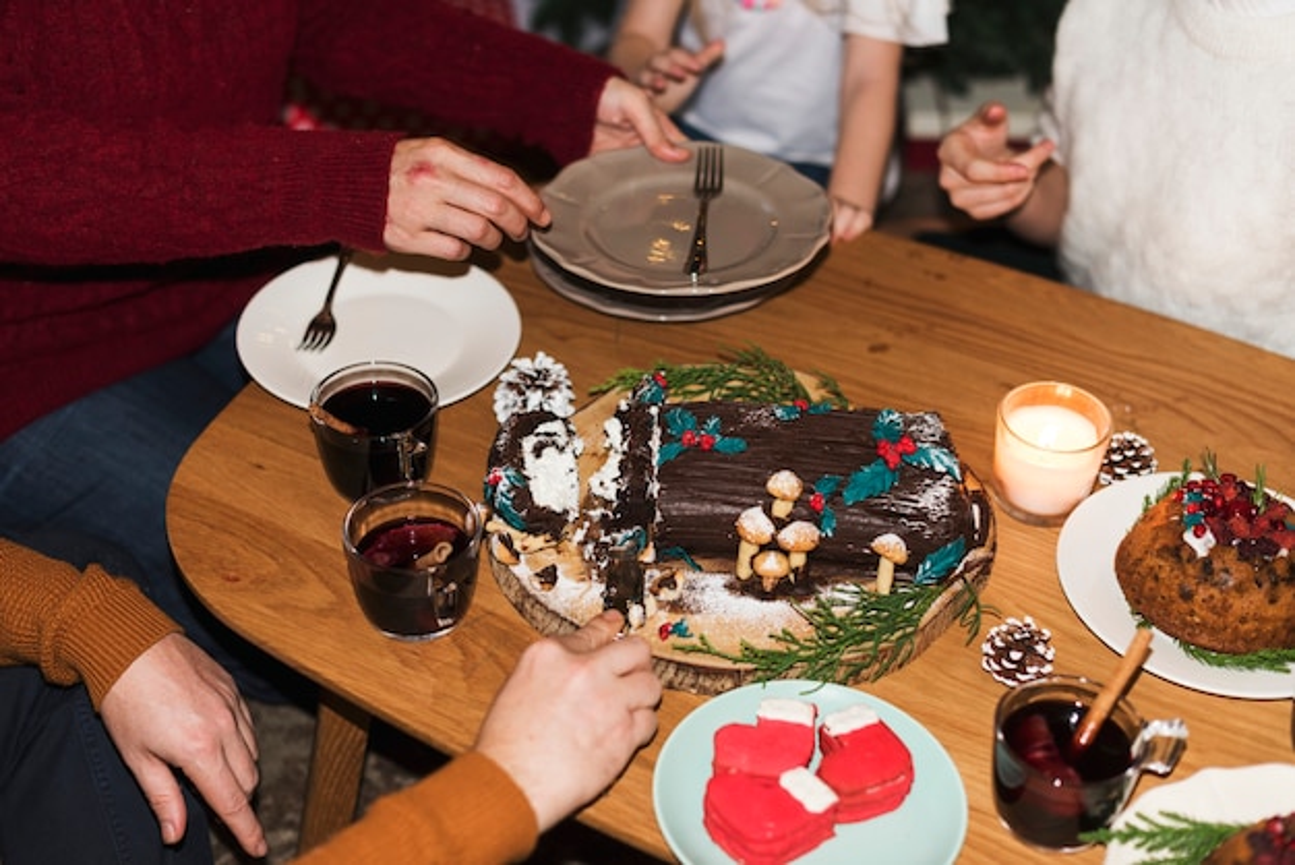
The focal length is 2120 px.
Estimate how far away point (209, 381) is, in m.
1.824
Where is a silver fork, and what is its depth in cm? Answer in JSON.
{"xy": [704, 197], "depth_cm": 171.6}
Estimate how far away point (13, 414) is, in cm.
170.3
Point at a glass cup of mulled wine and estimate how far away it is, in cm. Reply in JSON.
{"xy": [1068, 770], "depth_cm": 125.1}
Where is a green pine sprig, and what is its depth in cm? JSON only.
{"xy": [851, 634], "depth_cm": 134.8}
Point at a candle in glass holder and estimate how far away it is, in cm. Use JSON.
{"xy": [1047, 450], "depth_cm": 142.1}
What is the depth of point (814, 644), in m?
1.348
